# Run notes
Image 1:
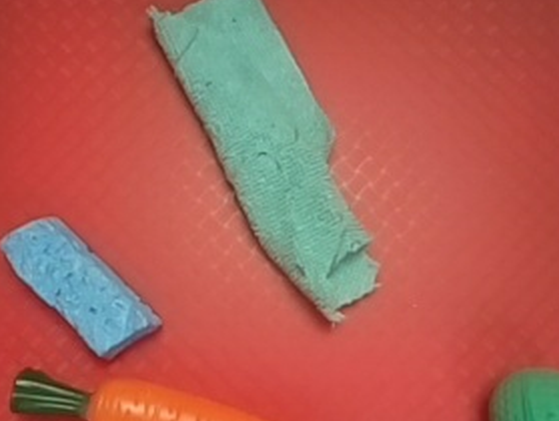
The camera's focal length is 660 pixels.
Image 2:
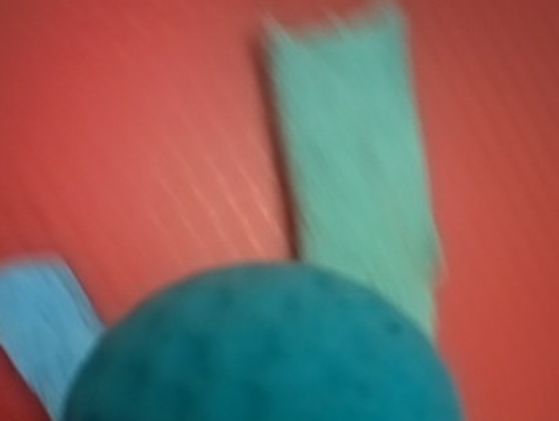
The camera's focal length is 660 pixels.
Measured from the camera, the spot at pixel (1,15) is 21.9 centimeters away.
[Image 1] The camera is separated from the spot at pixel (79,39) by 31.9 centimeters.
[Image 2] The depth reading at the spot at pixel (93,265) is 21.5 centimeters.
